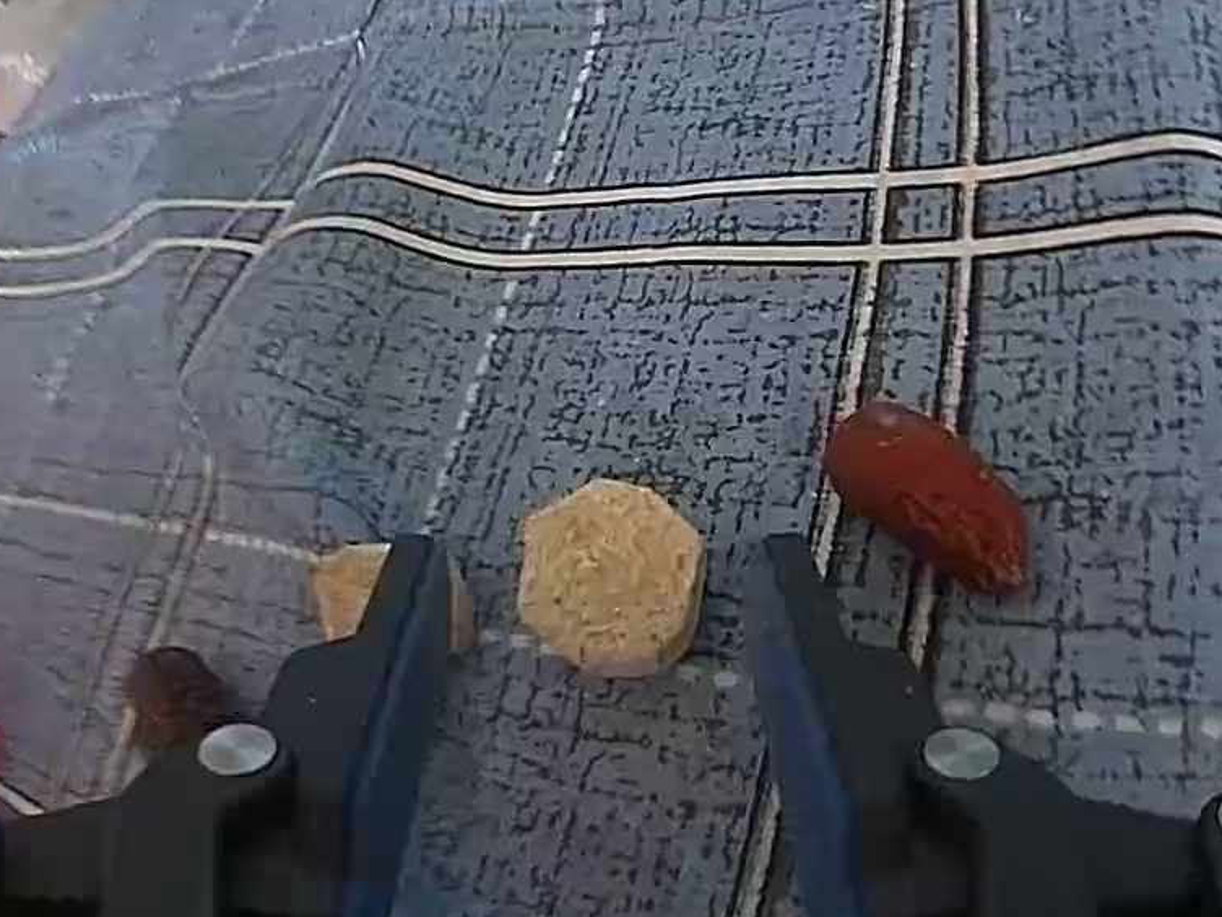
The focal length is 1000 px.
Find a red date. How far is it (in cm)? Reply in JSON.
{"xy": [930, 495], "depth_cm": 12.1}
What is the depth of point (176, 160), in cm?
28.3
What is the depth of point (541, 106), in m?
0.22
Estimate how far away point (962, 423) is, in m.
0.14
